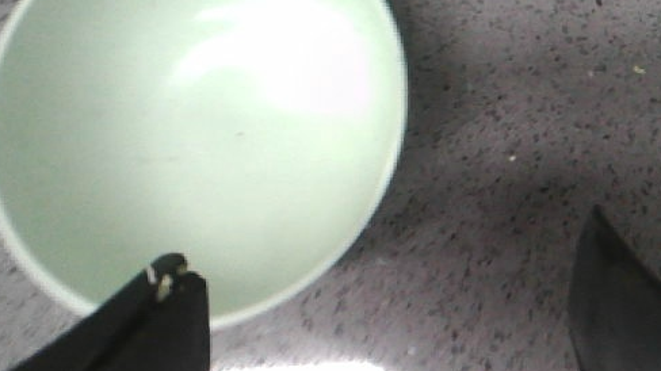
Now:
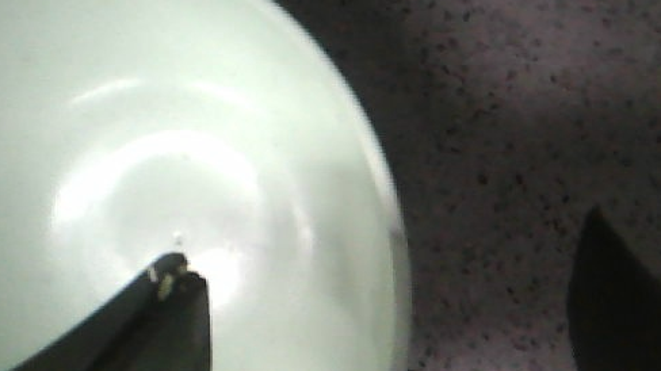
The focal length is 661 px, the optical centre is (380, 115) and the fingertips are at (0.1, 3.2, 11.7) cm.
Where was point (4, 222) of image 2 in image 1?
[118, 117]
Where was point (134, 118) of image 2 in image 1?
[221, 36]
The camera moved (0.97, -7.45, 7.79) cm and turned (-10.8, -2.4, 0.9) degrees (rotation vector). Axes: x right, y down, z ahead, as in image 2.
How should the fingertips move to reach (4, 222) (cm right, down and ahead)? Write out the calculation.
Same point in image 1: (118, 117)
Lens distortion: small
With the camera's turn undone = (118, 117) rotated by (10.8, 2.4, -0.9) degrees = (145, -4)
Parallax in y = -4 − 222 = -226 px
Pixels from centre = -4 − 115 = -119 px
Depth = (focal length × move down − pixels from centre × move ahead) ÷ parallax = (661 × (-7.45) − (-119) × 7.79) ÷ (-226) = (-4924.45 − (-927.01)) ÷ (-226) = -3997.44 ÷ (-226) = 17.7 cm
Right of the camera ≈ -9.9 cm
Down from the camera ≈ 2.8 cm
From the fingertips = (right, down, depth) − fingertips = (-9.9, 2.8, 17.7) − (0.1, 3.2, 11.7) = (-10.0, -0.4, 6.0) cm
Between the fingers? no
